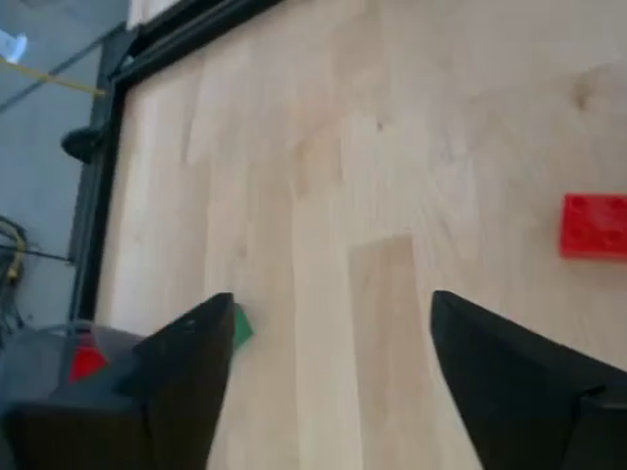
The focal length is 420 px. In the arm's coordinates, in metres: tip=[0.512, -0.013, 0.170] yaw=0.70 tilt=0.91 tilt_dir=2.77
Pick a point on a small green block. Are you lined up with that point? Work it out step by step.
Small green block: at (242, 324)
Going straight down, the gripper lands at: (476, 374)
Offset right in the image: about -0.010 m
Offset up in the image: about -0.007 m (measured parallel to the ground, though from here the point appears above the landing spot)
Image right, in the arm's axes = (cos(yaw), sin(yaw)) = (cos(0.70), sin(0.70)) = (0.765, 0.644)
Image up, in the arm's axes = (-sin(yaw), cos(yaw)) = (-0.644, 0.765)
Move = offset right * image right + offset up * image up = -0.010 * (0.765, 0.644) + (-0.007) * (-0.644, 0.765) = (-0.003, -0.012) m
Goal = tip + move = (0.512, -0.013) + (-0.003, -0.012) = (0.509, -0.025) m
Length of the move = sqrt((-0.003)^2 + (-0.012)^2) = 0.012 m
Lined up (within 0.02 m)? 0.012 < 0.02, so yes
